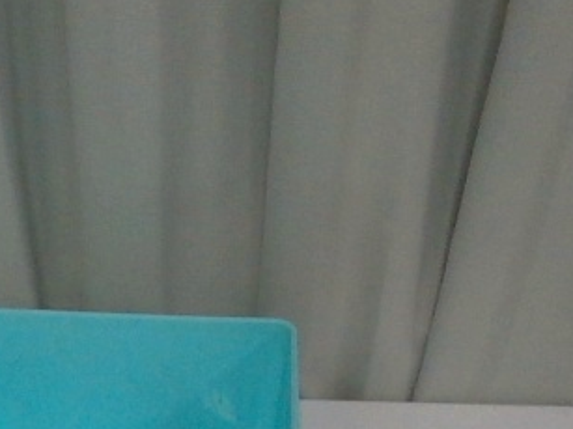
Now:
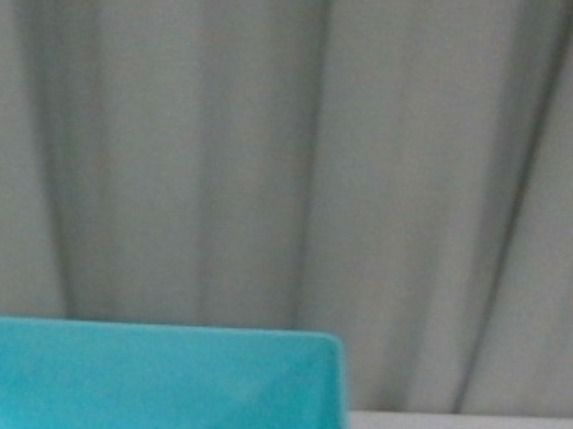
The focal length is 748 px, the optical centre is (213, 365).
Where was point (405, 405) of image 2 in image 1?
[362, 394]
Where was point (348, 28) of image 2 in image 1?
[294, 36]
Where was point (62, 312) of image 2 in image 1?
[34, 304]
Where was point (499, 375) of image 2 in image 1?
[448, 364]
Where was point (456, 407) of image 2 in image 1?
[410, 395]
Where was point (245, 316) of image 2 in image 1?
[207, 309]
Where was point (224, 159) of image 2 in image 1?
[184, 159]
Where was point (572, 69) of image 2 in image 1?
[501, 74]
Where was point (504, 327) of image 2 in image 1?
[451, 317]
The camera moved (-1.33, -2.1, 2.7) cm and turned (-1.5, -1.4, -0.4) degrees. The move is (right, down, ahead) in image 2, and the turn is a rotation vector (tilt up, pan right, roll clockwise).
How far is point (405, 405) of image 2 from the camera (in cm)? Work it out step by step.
Match in image 1: (362, 394)
Lens distortion: small
Without the rotation = (362, 394) rotated by (1.5, 1.4, 0.4) degrees = (381, 376)
Shift in y = 376 − 405 = -29 px
Pixels from centre = 376 − 365 = 11 px
Depth = (focal length × move down − pixels from centre × move ahead) / shift = (748 × (-2.1) − 11 × 2.7) / (-29) = (-1570.8 − 29.7) / (-29) = -1600.5 / (-29) = 55.2 cm
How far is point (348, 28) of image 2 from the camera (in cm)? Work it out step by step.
Match in image 1: (294, 36)
Lens distortion: small
Without the rotation = (294, 36) rotated by (1.5, 1.4, 0.4) degrees = (316, 12)
Shift in x = 316 − 348 = -32 px
Pixels from centre = 316 − 213 = 103 px
Depth = (focal length × move right − pixels from centre × move ahead) / shift = (748 × (-1.33) − 103 × 2.7) / (-32) = (-994.84 − 278.1) / (-32) = -1272.94 / (-32) = 39.8 cm
